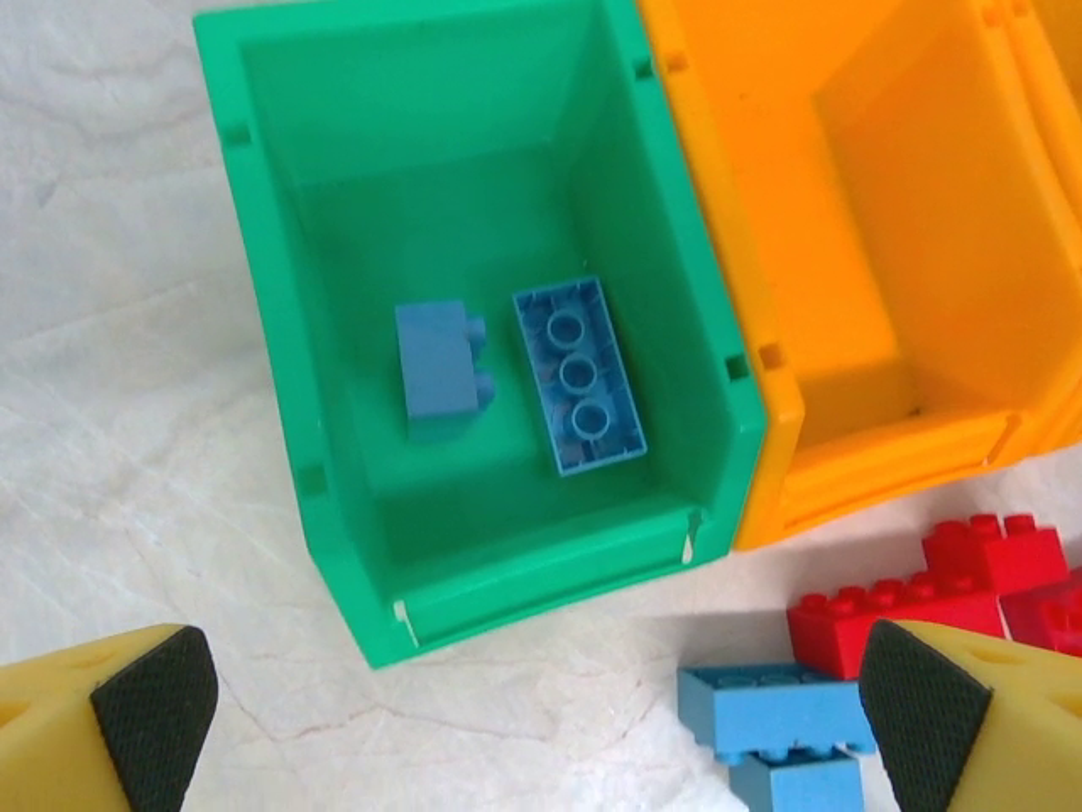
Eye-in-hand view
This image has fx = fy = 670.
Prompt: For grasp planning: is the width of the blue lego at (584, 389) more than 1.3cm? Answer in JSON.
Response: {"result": true}

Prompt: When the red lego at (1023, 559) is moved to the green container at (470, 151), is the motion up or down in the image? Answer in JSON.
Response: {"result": "up"}

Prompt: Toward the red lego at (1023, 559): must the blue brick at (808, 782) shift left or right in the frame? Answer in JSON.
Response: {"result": "right"}

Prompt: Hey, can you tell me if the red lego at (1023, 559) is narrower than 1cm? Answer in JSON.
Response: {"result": false}

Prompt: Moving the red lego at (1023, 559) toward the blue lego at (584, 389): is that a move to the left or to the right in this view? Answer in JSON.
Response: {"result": "left"}

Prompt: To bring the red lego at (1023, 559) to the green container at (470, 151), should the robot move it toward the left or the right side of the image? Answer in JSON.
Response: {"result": "left"}

